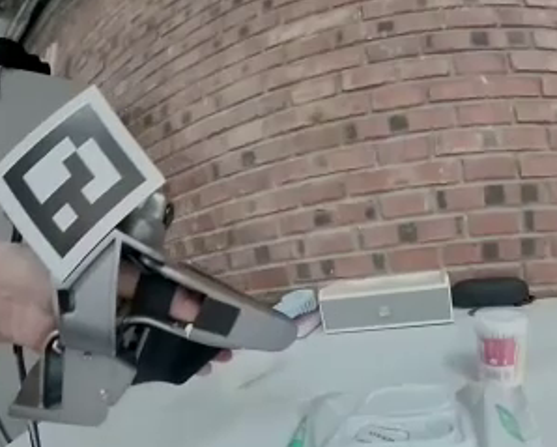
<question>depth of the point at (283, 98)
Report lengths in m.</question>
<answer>0.716</answer>
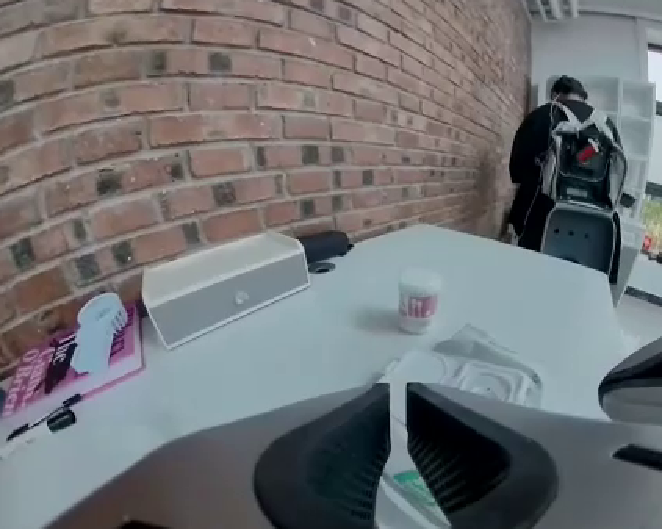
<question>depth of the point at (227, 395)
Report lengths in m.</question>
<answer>0.234</answer>
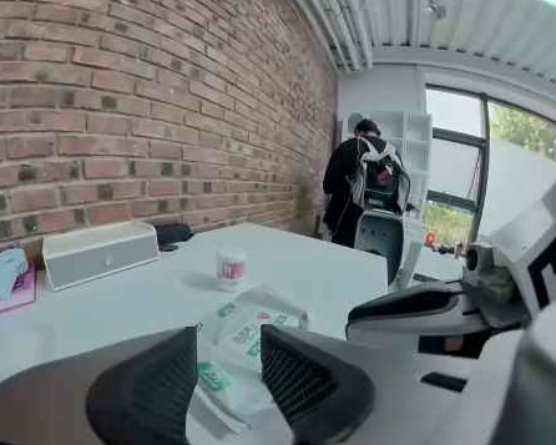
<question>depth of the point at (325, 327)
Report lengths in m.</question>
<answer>0.270</answer>
